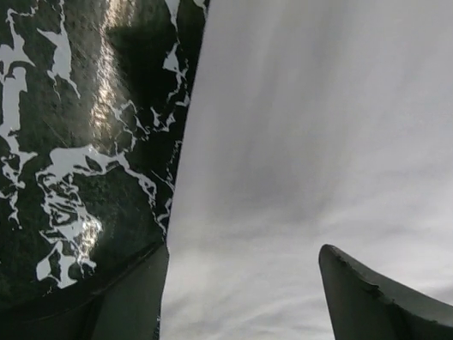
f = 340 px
**What's the lateral misalignment of the white cloth at [357, 129] relative to the jaws?
A) left 4.7 centimetres
B) right 4.7 centimetres**
B

**Given the gripper's current pointing direction, how far ahead of the fingertips is the white cloth at [357, 129]?
A) 5.1 centimetres
B) 3.2 centimetres
C) 2.0 centimetres
D) 8.3 centimetres**
B

